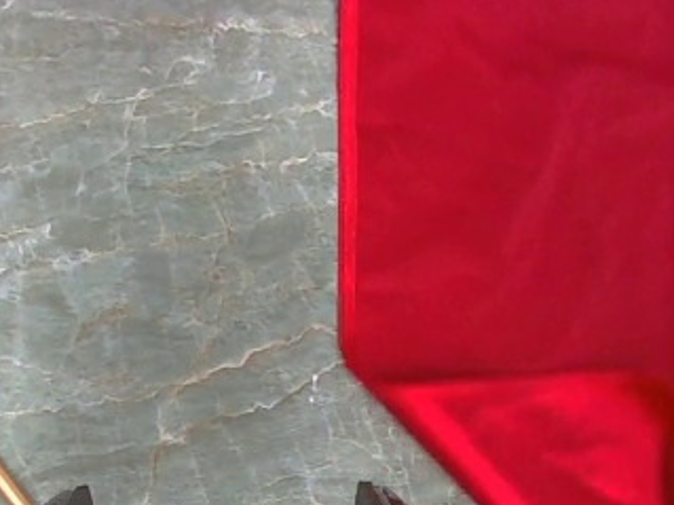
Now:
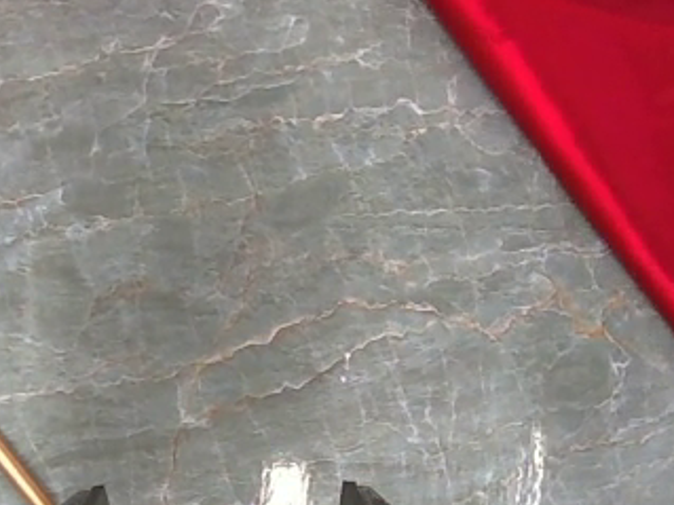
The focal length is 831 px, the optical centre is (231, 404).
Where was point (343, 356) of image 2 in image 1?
[310, 378]
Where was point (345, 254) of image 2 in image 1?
[311, 285]
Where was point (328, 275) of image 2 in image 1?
[296, 304]
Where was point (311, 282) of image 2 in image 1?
[280, 310]
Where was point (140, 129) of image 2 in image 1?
[122, 171]
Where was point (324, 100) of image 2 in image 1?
[289, 145]
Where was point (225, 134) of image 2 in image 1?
[199, 175]
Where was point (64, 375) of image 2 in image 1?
[51, 394]
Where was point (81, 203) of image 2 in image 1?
[67, 237]
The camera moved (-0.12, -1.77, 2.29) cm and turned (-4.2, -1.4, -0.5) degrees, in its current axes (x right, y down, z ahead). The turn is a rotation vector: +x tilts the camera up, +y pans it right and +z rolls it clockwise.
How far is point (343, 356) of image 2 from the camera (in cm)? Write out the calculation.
Same point in image 1: (310, 378)
Lens distortion: small
With the camera's turn undone = (310, 378) rotated by (4.2, 1.4, 0.5) degrees = (331, 317)
Disparity in y = 317 - 356 = -39 px
Pixels from centre = 317 - 404 = -87 px
Depth = (focal length * move down - pixels from centre * move ahead) / disparity = (831 * (-1.77) - (-87) * 2.29) / (-39) = (-1470.87 - (-199.23)) / (-39) = -1271.64 / (-39) = 32.6 cm
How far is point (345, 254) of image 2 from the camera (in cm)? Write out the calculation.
Same point in image 1: (311, 285)
Lens distortion: small
With the camera's turn undone = (311, 285) rotated by (4.2, 1.4, 0.5) degrees = (334, 222)
Disparity in y = 222 - 254 = -32 px
Pixels from centre = 222 - 404 = -182 px
Depth = (focal length * move down - pixels from centre * move ahead) / disparity = (831 * (-1.77) - (-182) * 2.29) / (-32) = (-1470.87 - (-416.78)) / (-32) = -1054.09 / (-32) = 32.9 cm
